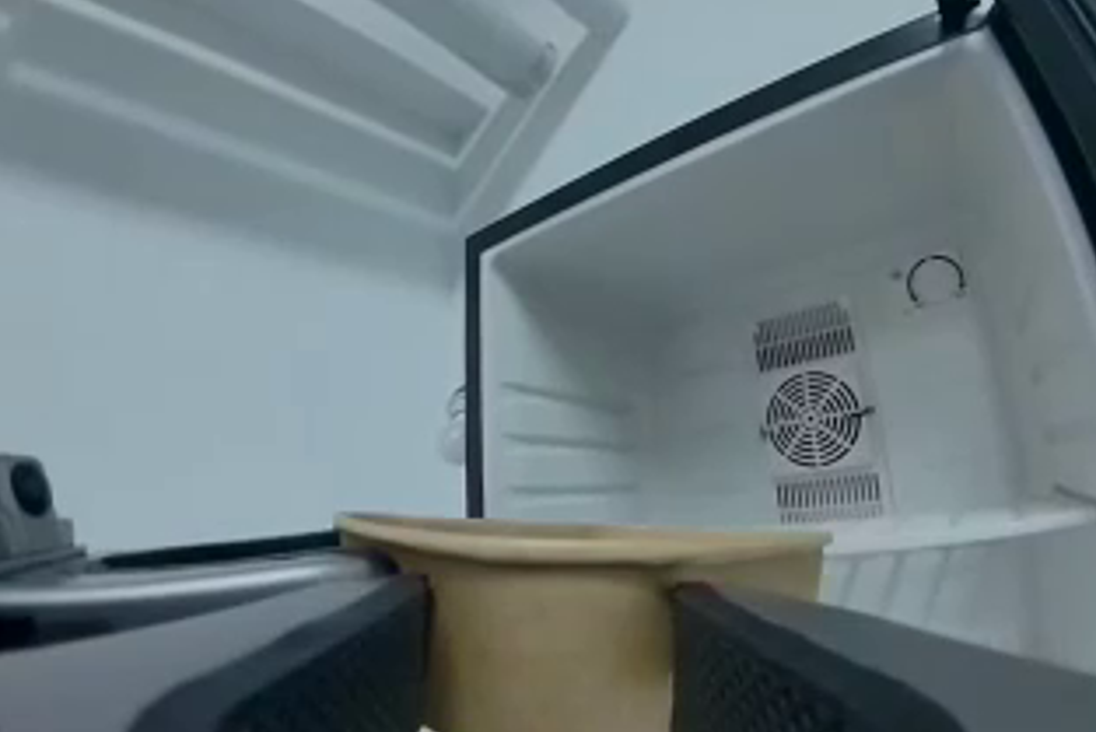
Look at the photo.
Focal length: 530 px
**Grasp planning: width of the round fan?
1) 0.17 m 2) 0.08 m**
2) 0.08 m

